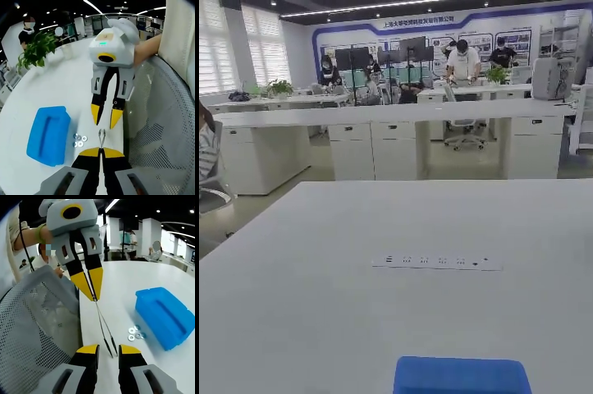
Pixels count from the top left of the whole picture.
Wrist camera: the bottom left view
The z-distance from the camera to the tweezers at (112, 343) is 6.3 in.
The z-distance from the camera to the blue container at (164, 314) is 7.7 in.
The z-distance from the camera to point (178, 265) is 79.7 in.
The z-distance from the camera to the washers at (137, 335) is 6.5 in.
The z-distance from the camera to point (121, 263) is 25.1 in.
